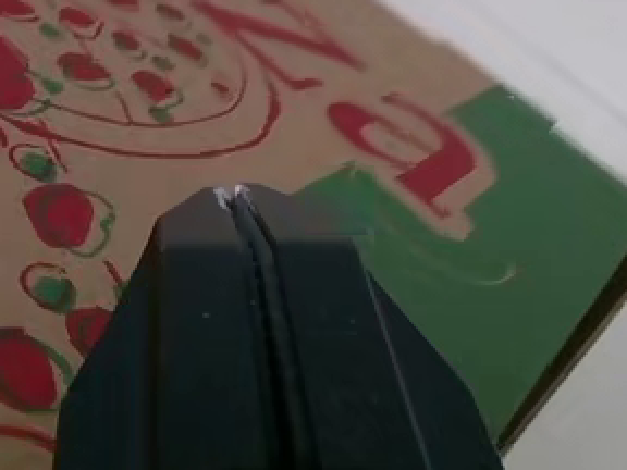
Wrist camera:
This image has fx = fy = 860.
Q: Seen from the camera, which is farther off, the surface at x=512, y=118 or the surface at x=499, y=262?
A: the surface at x=512, y=118
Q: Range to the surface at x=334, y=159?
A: 6.0 in
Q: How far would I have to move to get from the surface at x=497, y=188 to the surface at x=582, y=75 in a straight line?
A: 5.1 in
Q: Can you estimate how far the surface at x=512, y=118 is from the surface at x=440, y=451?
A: 5.6 in
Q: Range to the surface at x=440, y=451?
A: 2.6 in
